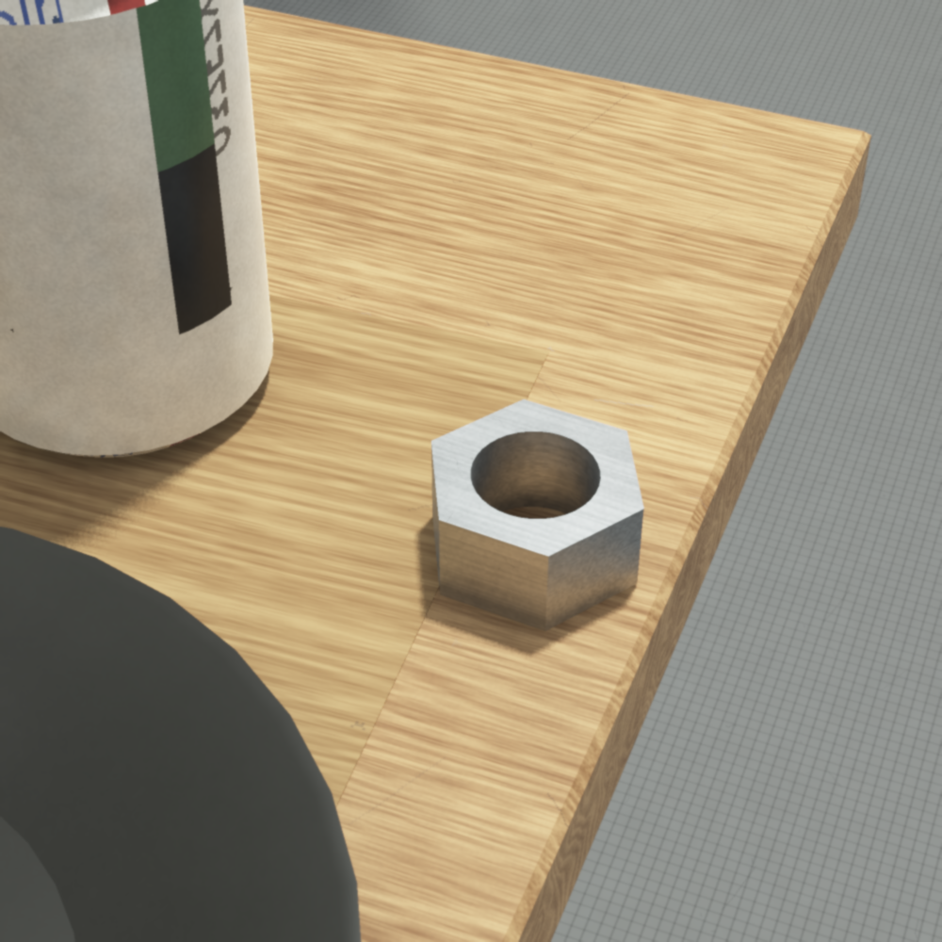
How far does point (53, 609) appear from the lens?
334 millimetres

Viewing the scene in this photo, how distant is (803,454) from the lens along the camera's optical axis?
180.7 cm

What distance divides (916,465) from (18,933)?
1581mm

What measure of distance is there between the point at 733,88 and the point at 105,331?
2041 millimetres

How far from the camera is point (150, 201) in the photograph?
0.344 m

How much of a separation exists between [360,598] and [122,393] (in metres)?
0.064

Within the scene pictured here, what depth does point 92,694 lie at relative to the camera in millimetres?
323

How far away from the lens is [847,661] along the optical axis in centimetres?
160.9

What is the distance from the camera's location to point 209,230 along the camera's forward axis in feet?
1.174

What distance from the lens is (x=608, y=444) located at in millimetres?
361

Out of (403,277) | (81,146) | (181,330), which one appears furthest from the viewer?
(403,277)

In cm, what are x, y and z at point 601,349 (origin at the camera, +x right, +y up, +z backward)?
(2.9, 2.7, -41.6)

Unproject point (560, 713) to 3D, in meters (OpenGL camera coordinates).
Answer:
(0.016, -0.044, -0.338)

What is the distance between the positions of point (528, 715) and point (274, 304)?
13.4cm

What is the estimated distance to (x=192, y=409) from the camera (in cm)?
38.0

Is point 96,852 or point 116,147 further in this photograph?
point 116,147

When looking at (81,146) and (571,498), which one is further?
(571,498)

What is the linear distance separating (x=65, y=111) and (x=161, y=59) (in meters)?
0.019

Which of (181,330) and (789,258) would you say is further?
(789,258)

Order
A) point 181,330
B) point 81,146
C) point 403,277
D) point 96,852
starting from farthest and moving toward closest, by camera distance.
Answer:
1. point 403,277
2. point 181,330
3. point 81,146
4. point 96,852

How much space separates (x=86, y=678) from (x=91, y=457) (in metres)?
0.076

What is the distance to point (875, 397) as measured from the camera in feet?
6.138

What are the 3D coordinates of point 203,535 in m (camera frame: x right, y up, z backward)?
(-0.053, -0.013, -0.372)
